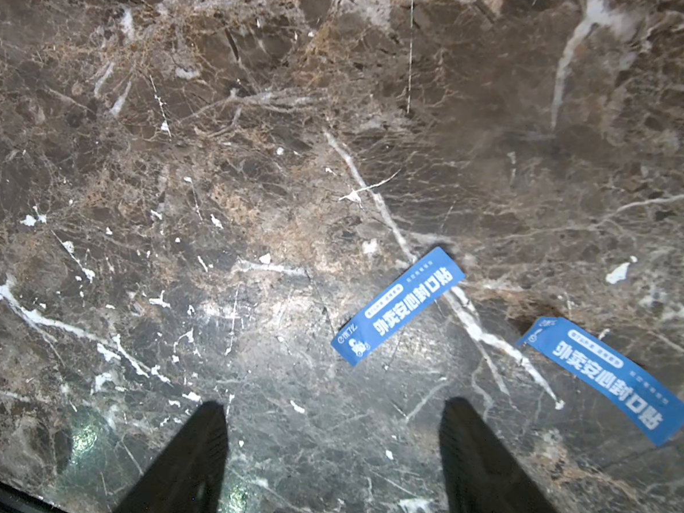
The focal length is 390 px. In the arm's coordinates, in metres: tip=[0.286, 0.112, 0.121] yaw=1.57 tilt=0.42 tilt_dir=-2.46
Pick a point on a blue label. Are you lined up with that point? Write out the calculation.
Blue label: at (432, 275)
Spot straight below the gripper: (393, 274)
Error right in the picture ≈ 0.020 m
Error up in the picture ≈ 0.001 m
Picture right, in the arm's axes = (cos(yaw), sin(yaw)) = (cos(1.57), sin(1.57)) = (0.001, 1.000)
Picture up, in the arm's axes = (-sin(yaw), cos(yaw)) = (-1.000, 0.001)
Move = error right × picture right + error up × picture up = 0.020 × (0.001, 1.000) + 0.001 × (-1.000, 0.001) = (-0.001, 0.020) m
New position = tip + move = (0.286, 0.112) + (-0.001, 0.020) = (0.285, 0.132) m
Distance to move = √((-0.001)² + 0.020²) = 0.02002 m
Lined up (within 0.02 m)? 0.02002 ≥ 0.02, so no
